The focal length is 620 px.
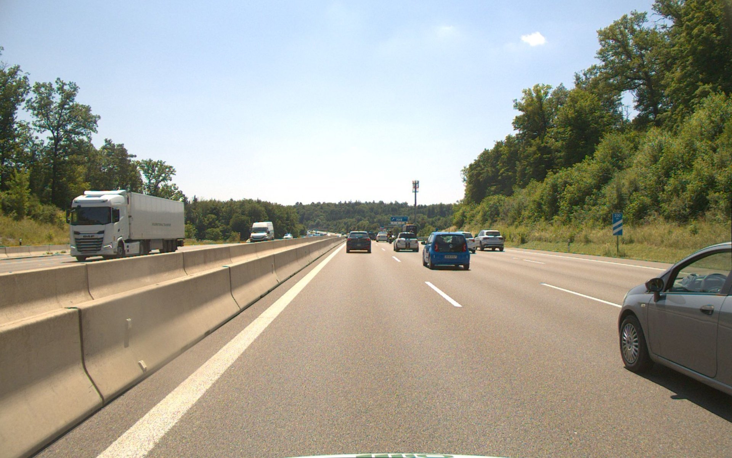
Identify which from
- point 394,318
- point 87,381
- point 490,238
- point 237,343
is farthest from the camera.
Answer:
point 490,238

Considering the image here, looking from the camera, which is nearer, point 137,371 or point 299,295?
point 137,371

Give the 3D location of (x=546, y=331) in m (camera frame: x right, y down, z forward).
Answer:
(2.70, 1.57, 9.53)

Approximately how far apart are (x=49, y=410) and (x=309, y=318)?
642 cm

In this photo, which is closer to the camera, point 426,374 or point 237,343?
point 426,374

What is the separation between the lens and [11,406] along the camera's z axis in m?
4.08

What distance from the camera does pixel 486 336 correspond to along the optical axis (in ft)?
29.7

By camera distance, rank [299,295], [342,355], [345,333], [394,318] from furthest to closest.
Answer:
[299,295]
[394,318]
[345,333]
[342,355]

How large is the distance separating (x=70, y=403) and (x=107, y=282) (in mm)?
7521

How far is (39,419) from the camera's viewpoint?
168 inches

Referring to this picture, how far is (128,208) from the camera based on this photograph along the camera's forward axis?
38.4 metres

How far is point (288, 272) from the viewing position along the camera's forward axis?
19.3 m

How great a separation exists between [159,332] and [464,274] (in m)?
15.6

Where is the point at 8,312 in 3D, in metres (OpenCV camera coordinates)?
(-4.91, 1.12, 8.32)

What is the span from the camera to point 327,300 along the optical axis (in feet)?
44.4

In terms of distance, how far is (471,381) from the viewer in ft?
20.9

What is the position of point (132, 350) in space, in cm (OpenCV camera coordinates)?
(-242, 121, 623)

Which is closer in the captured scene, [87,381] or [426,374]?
[87,381]

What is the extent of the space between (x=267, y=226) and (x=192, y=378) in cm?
6821

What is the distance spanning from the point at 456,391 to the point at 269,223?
69.2 m

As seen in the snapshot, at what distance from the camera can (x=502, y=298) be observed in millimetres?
14198

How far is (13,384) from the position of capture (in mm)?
4147

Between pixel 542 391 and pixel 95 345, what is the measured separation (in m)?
4.19
